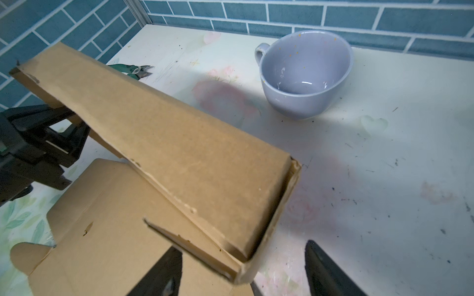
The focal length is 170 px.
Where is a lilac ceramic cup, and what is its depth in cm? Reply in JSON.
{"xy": [305, 64], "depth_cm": 27.6}
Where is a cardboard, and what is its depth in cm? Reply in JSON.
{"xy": [107, 250], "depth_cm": 25.0}
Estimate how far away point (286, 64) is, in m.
0.273
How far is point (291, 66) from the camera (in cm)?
27.8
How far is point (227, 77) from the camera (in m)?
0.371
